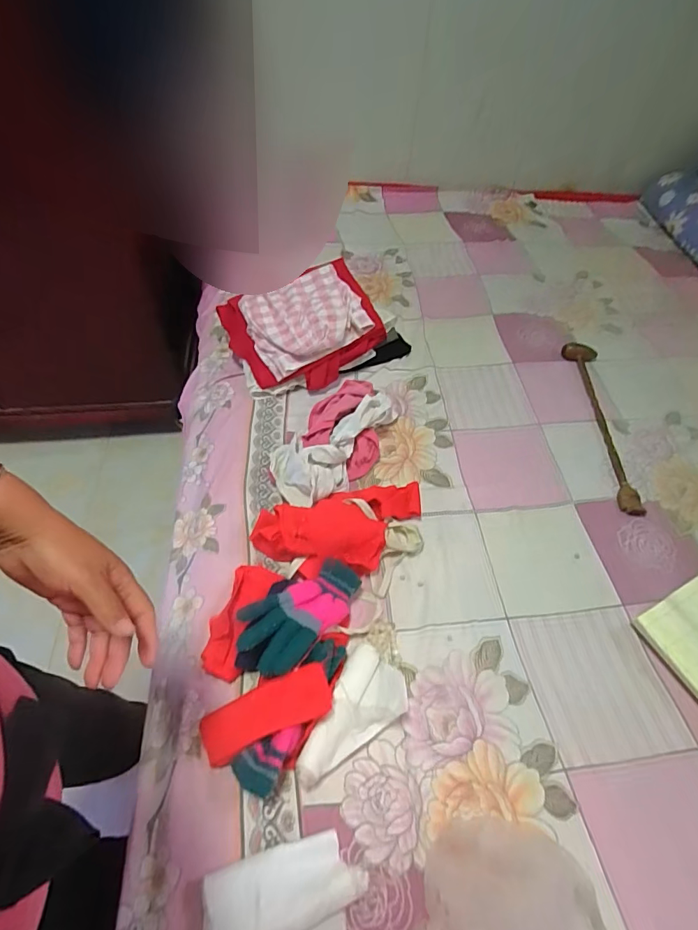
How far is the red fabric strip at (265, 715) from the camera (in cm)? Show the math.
Edge pixels: (201, 744), (327, 681)
Actual size ≈ 17.5 cm
Size in pixels = √((327 − 201)² + (744 − 681)²) = 141 px
Focal length ≈ 450 px
Distance = focal length × actual size ÷ size in pixels = 450 × 17.5 ÷ 141 = 55.9 cm
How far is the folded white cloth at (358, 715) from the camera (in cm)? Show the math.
Edge pixels: (374, 647), (304, 790)
Actual size ≈ 20.7 cm
Size in pixels = √((374 − 304)² + (790 − 647)²) = 159 px
Distance = focal length × actual size ÷ size in pixels = 450 × 20.7 ÷ 159 = 58.6 cm
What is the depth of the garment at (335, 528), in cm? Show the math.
Edge pixels: (252, 545), (421, 513)
Actual size ≈ 28.1 cm
Size in pixels = √((421 − 252)² + (545 − 513)²) = 172 px
Distance = focal length × actual size ÷ size in pixels = 450 × 28.1 ÷ 172 = 73.5 cm
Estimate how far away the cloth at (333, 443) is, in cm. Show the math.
Edge pixels: (381, 392), (286, 502)
Actual size ≈ 27.2 cm
Size in pixels = √((381 − 286)² + (502 − 392)²) = 145 px
Distance = focal length × actual size ÷ size in pixels = 450 × 27.2 ÷ 145 = 84.4 cm
